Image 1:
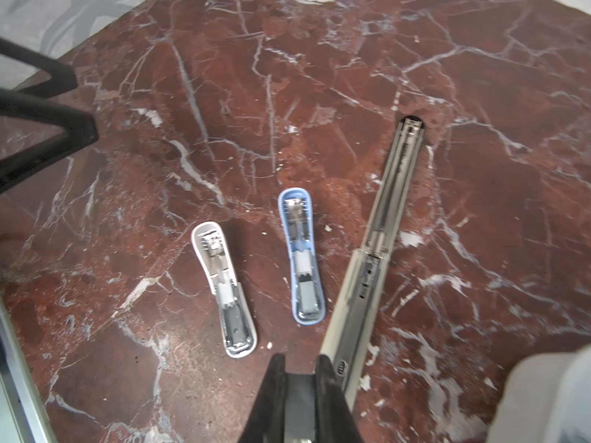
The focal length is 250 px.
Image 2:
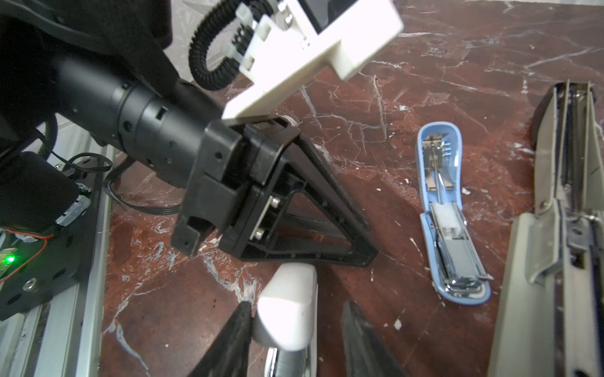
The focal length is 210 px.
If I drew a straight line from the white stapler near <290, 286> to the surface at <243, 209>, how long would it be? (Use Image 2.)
4.1 cm
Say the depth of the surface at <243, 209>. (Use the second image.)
10.7 cm
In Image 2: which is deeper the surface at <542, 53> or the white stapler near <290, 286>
the surface at <542, 53>
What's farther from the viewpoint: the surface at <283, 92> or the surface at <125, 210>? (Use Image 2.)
the surface at <125, 210>
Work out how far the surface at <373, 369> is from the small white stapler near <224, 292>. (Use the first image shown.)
14.0 cm
